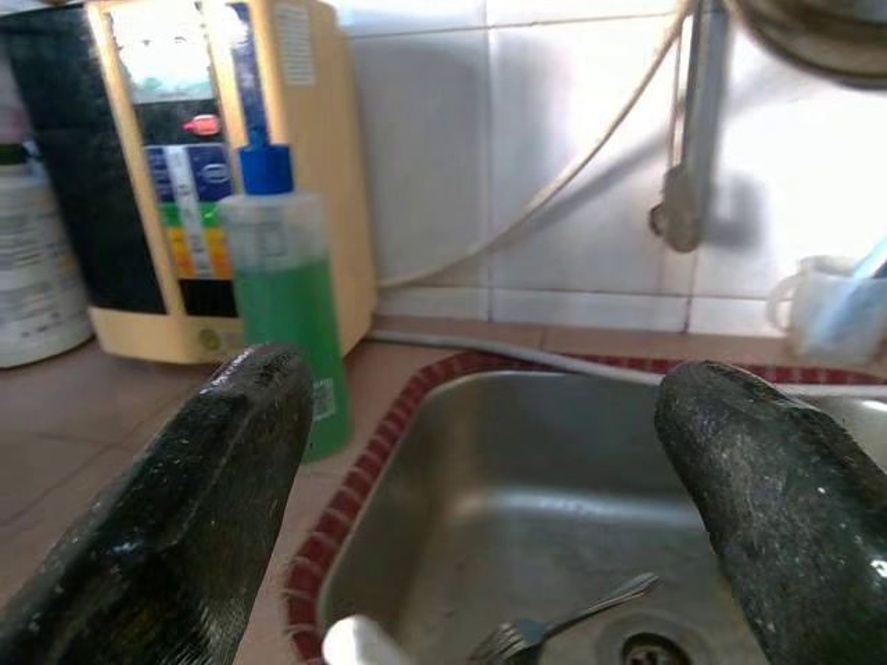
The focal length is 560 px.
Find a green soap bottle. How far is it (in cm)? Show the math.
Pixel: (275, 225)
Edge pixels: (239, 310), (333, 293)
Size in pixels = sqrt((333 - 239)**2 + (310 - 293)**2) = 96 px
Physical size ~ 5.7 cm
Depth = focal length * physical size / size in pixels = 560 * 5.7 / 96 = 33.2 cm
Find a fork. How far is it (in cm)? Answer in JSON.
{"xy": [516, 643], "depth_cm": 41.7}
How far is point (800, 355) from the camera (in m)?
0.474
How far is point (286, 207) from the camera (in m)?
0.319
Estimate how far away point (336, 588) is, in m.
0.300
